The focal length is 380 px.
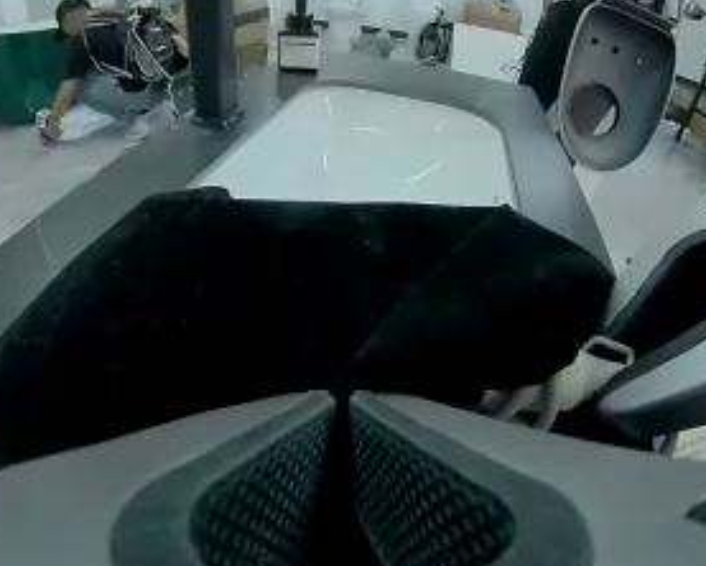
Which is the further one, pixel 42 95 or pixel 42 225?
pixel 42 95

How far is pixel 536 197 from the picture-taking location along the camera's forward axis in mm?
373

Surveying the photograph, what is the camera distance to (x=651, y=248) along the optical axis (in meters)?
0.170

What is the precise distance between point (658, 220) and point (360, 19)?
11.864 feet

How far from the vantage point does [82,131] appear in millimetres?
1757

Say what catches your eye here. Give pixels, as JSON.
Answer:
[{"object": "black bag", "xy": [256, 286]}]

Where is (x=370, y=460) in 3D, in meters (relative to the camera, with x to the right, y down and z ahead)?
(0.005, 0.049, 0.106)

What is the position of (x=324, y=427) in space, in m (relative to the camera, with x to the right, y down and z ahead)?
(-0.008, 0.041, 0.108)

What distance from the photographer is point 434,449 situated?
0.274 ft

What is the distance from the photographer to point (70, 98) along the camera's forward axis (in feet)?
4.934

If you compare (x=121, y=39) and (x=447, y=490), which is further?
(x=121, y=39)

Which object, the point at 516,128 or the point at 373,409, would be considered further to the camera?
the point at 516,128

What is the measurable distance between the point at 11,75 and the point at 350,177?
7.917ft

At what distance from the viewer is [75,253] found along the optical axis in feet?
0.834

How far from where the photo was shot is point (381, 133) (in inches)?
19.27

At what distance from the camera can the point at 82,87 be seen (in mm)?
1461

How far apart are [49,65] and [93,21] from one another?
645 mm

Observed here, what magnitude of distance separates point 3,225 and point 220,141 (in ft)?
5.082
